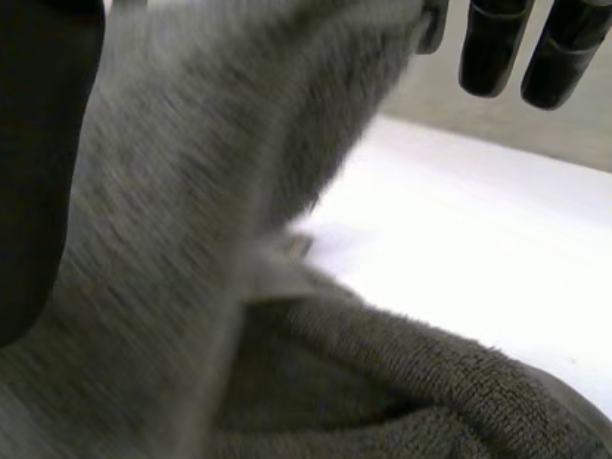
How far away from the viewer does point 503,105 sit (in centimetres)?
76.5

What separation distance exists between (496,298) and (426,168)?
305mm

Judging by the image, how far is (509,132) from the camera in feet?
2.514

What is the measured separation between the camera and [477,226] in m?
0.503

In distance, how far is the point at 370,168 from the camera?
65.6cm

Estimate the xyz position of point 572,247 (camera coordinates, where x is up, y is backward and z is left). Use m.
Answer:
(-0.014, -0.466, -0.215)

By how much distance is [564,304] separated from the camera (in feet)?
1.229

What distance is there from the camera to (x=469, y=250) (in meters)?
0.454

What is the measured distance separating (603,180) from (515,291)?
1.063 ft

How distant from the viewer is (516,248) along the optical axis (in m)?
0.459

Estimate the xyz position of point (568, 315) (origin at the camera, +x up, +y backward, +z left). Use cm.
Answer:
(-5.4, -36.2, -16.6)

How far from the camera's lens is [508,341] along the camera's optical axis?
33.2 cm

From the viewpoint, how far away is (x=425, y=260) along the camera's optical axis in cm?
43.4

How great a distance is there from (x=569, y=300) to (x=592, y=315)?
0.021m

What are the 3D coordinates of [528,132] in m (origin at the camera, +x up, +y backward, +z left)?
(0.123, -0.743, -0.283)

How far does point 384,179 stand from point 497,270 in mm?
225
